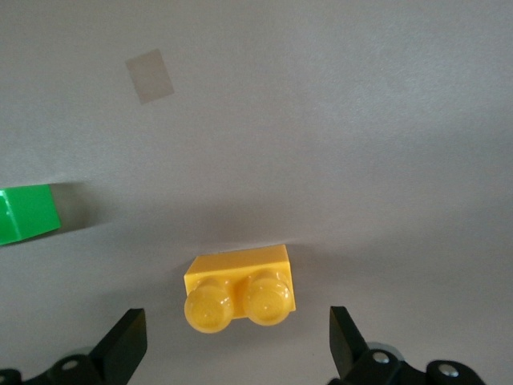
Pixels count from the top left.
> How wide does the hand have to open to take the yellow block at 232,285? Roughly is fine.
6cm
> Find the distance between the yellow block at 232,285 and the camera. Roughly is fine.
18cm
